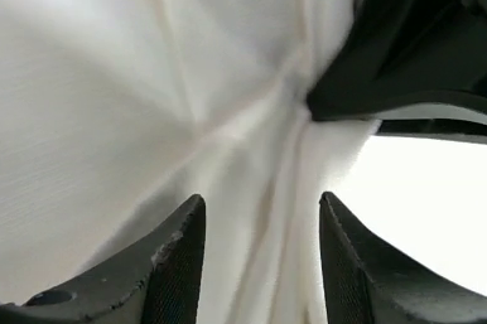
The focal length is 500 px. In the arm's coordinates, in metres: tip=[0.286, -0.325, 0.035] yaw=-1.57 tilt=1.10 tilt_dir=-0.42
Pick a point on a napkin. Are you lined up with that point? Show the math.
Napkin: pixel (42, 27)
Spot straight below the gripper: (208, 201)
Error right in the image: about -0.057 m
Error up in the image: about 0.050 m
Image right, in the arm's axes = (cos(yaw), sin(yaw)) = (cos(-1.57), sin(-1.57)) = (0.001, -1.000)
Image up, in the arm's axes = (-sin(yaw), cos(yaw)) = (1.000, 0.001)
Move = error right * image right + error up * image up = -0.057 * (0.001, -1.000) + 0.050 * (1.000, 0.001) = (0.050, 0.057) m
New position = tip + move = (0.286, -0.325) + (0.050, 0.057) = (0.336, -0.268) m
Length of the move = sqrt(0.050^2 + 0.057^2) = 0.076 m
Lined up (within 0.02 m)? 0.076 >= 0.02, so no
